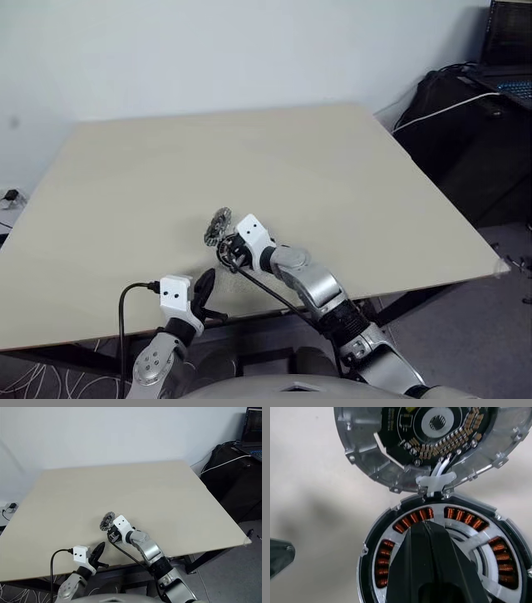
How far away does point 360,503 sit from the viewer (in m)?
0.163

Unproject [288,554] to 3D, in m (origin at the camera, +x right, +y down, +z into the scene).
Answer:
(-0.055, 0.024, 0.090)

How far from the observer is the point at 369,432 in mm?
85

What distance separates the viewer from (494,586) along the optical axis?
95mm

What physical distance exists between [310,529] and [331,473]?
0.221ft

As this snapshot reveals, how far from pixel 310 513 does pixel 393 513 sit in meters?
0.085

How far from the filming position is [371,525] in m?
0.150

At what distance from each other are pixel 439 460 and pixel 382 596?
0.082 meters

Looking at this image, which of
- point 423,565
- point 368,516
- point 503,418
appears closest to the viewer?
point 423,565

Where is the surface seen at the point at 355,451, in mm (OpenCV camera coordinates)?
(-22, -26, 90)

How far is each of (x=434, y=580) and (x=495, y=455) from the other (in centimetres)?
8.1

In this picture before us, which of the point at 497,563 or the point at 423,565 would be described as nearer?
the point at 423,565

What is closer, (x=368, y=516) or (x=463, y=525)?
(x=463, y=525)

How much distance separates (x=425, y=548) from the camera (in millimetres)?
70

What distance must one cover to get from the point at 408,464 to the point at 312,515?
0.103 meters

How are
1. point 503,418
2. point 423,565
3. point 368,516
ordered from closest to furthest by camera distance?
point 423,565 < point 503,418 < point 368,516

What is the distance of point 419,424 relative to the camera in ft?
0.293

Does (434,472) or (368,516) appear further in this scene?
(368,516)

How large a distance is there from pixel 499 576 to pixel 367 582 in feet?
0.241

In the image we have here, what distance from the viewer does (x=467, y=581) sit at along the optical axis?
0.059 m

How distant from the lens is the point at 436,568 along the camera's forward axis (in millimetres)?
62

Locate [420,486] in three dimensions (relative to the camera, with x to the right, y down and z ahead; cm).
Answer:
(1.2, -1.2, 11.6)

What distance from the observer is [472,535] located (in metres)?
0.105
